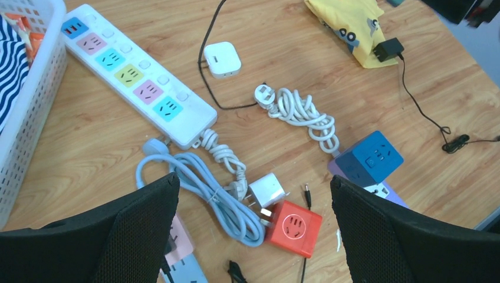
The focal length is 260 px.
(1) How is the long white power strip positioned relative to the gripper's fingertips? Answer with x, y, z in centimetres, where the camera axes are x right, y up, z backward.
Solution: (-18.6, 12.5, -25.0)
